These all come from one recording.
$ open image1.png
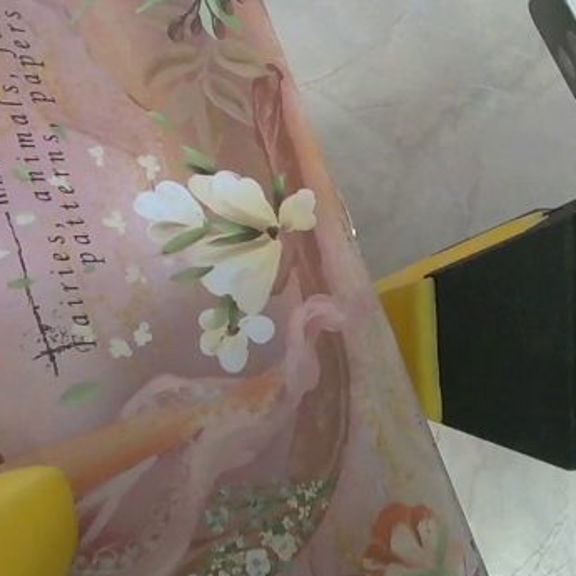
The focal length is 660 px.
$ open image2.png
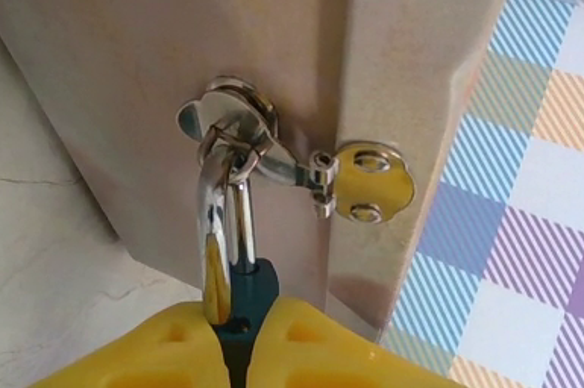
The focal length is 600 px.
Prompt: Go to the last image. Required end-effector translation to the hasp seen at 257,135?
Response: 3 mm to the right; 31 mm up; 9 mm forward.

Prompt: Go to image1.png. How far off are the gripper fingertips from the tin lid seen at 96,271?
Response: 58 mm.

